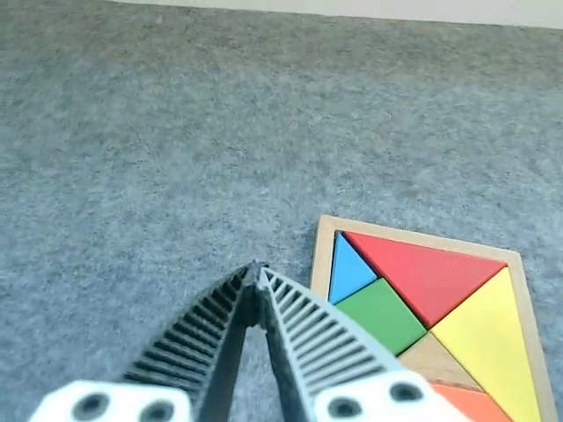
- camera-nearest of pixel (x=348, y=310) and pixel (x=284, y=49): Pixel (x=348, y=310).
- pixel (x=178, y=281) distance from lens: 21.3 centimetres.
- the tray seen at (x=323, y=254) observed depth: 22.3 centimetres.
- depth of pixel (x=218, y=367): 8.9 centimetres.
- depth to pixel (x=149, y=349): 8.8 centimetres.
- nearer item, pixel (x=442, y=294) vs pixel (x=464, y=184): Pixel (x=442, y=294).
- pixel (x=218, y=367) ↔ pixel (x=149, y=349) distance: 1.6 centimetres.
